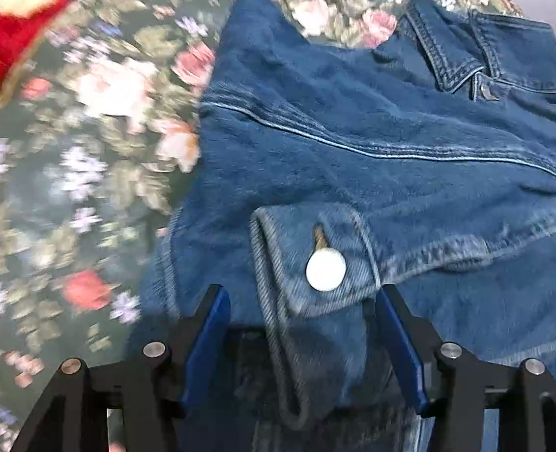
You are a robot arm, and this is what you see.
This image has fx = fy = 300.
Query: i need the depth for pixel (491, 164)
Tell me briefly.
Result: The photo places pixel (491, 164) at a depth of 6.5 inches.
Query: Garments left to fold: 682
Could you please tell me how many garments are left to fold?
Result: 682 garments
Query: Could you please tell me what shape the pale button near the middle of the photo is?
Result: The pale button is round.
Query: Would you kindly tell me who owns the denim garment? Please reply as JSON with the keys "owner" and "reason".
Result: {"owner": null, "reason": "The photo does not show who owns the denim garment."}
Query: Between pixel (200, 198) and the blue denim jacket located at (401, 154), which is at greater depth? Use a full sentence.
Result: In this photo, of pixel (200, 198) and the blue denim jacket located at (401, 154), the more distant one is the blue denim jacket located at (401, 154).
Query: What's the distance between pixel (224, 200) and the floral bedspread located at (72, 134)? Use a full sentence.
Result: A string stretched from pixel (224, 200) to the floral bedspread located at (72, 134) would measure 3.8 inches.
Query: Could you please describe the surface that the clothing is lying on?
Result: It is lying on a dark greenish fabric with a floral pattern of pink and white flowers.
Query: camera to the floral bedspread located at (72, 134) distance pls
Use a full sentence.
Result: The floral bedspread located at (72, 134) appears at a camera distance of 5.2 inches.
